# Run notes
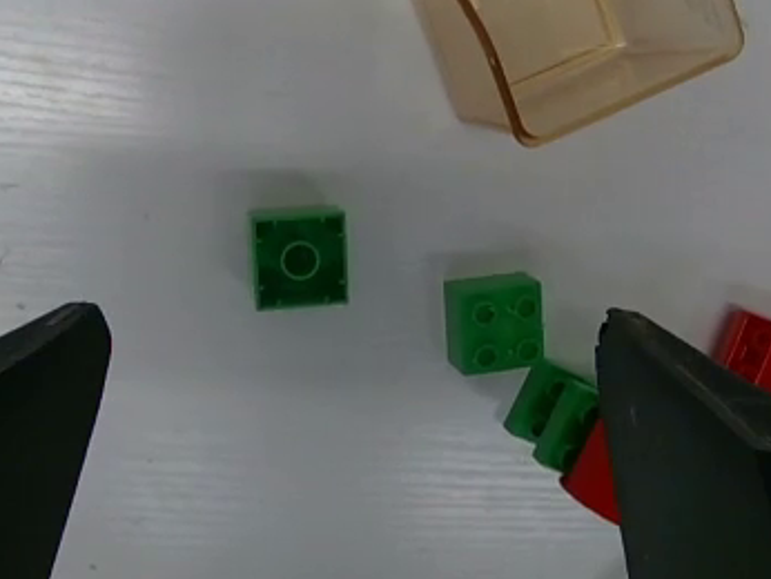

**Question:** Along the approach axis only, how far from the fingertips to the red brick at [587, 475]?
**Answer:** About 0.037 m.

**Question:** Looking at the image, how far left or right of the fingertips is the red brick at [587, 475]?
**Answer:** 0.076 m right.

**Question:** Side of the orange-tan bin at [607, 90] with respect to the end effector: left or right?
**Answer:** Right.

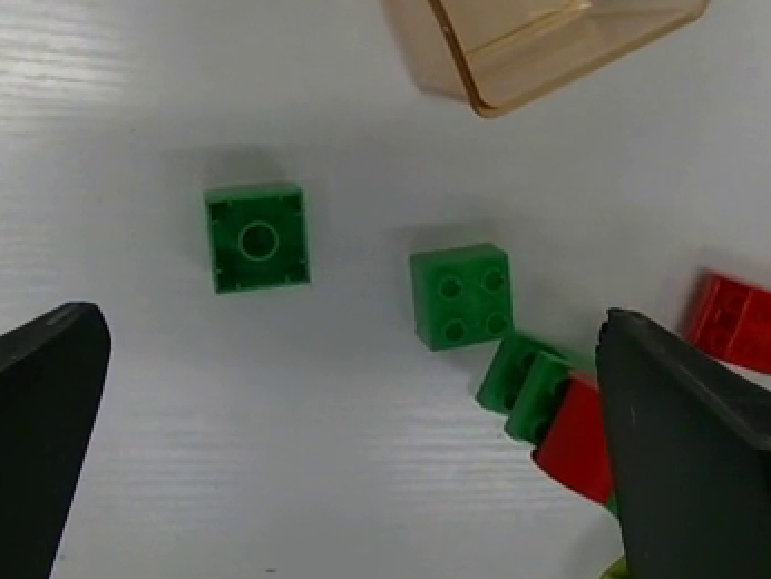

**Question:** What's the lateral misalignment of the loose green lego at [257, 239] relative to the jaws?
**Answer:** 0.032 m left.

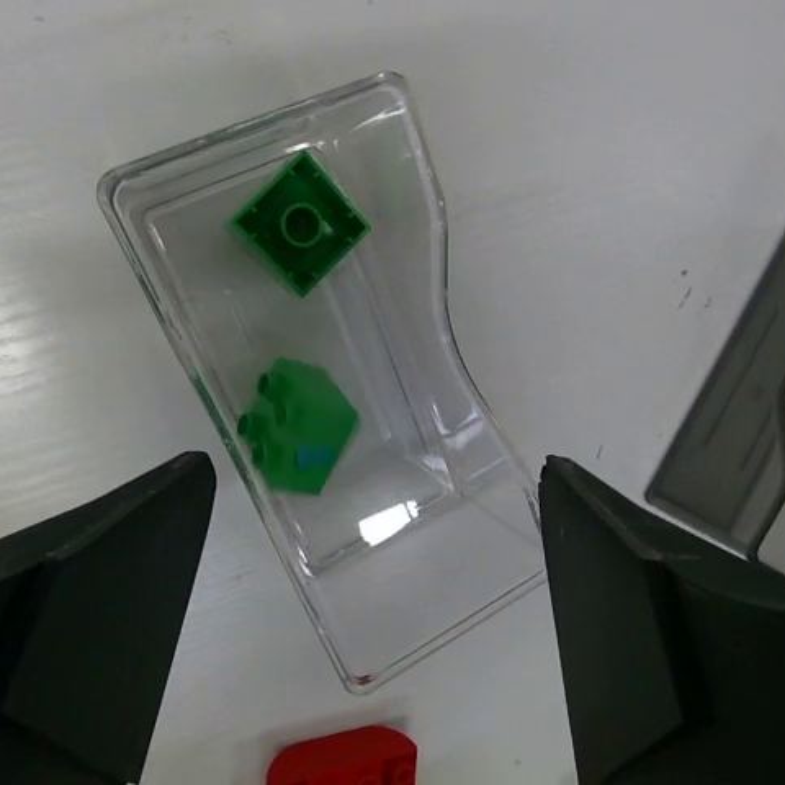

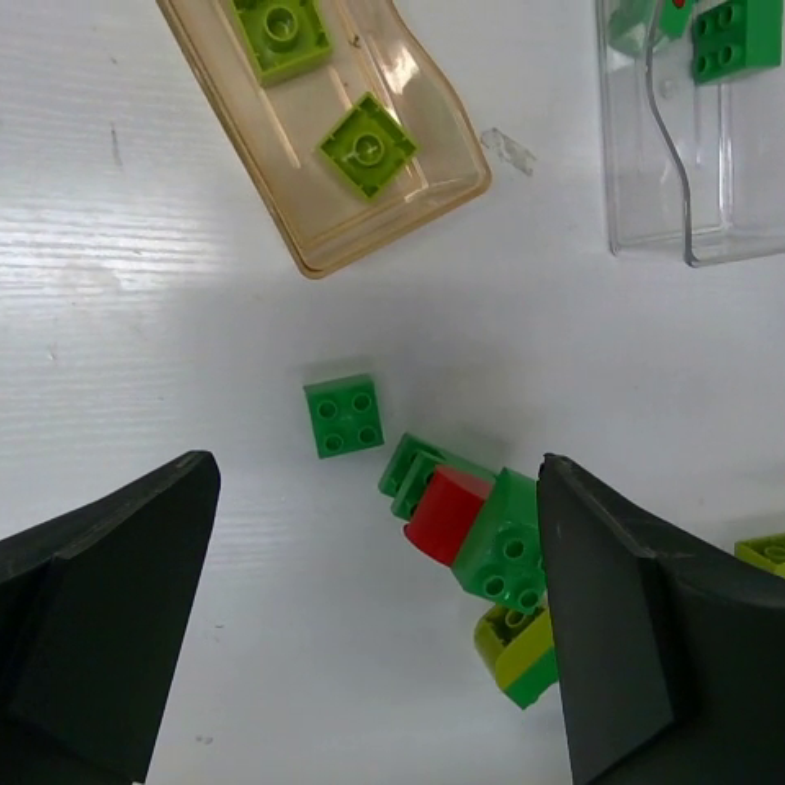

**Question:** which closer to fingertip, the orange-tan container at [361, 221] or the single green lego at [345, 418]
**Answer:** The single green lego.

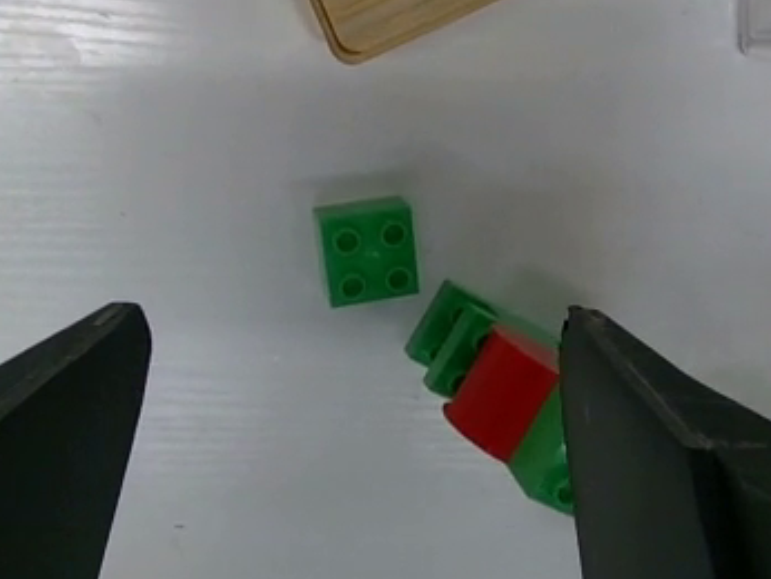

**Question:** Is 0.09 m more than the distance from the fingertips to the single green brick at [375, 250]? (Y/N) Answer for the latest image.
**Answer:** N.

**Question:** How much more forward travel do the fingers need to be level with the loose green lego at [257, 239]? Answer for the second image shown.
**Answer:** About 0.097 m.

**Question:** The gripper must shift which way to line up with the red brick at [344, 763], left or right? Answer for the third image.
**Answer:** Left.

